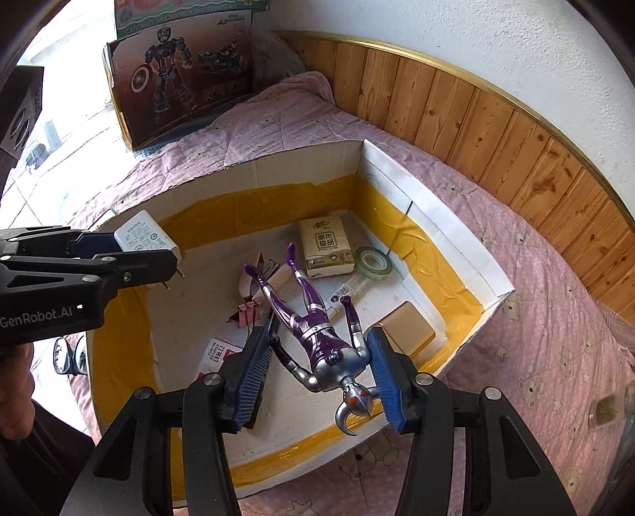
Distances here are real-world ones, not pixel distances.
The segment joining the spot at pixel [300, 469] and the spot at pixel [367, 148] has a length of 11.3 inches.
The image puts the spot at pixel [367, 148] at a depth of 9.6 inches.
The distance from the camera to the spot at pixel [393, 430] is 7.6 inches.
Between the spot at pixel [408, 402] and the spot at pixel [474, 104], the one that comes first in depth is the spot at pixel [408, 402].
